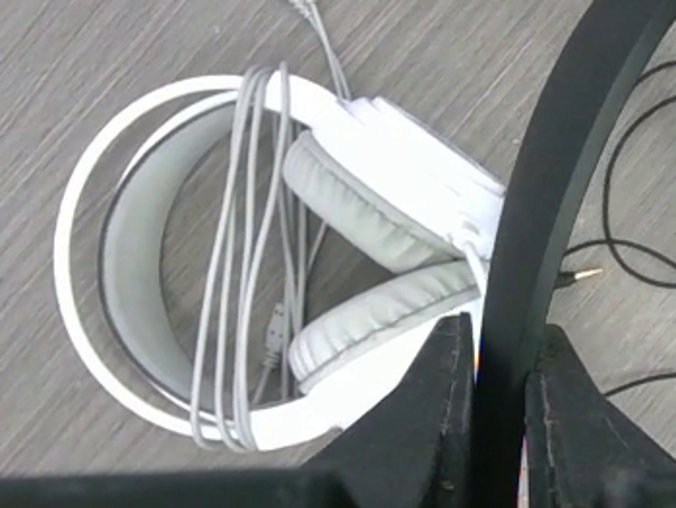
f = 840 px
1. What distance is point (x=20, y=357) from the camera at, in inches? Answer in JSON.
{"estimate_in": 19.1}
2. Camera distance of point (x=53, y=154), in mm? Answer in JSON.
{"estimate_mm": 488}
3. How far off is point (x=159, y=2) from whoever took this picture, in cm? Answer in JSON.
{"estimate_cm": 47.6}
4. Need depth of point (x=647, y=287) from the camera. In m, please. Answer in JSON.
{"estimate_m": 0.402}
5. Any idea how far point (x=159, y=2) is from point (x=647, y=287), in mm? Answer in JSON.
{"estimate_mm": 301}
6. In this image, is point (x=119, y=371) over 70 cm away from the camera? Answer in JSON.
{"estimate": false}
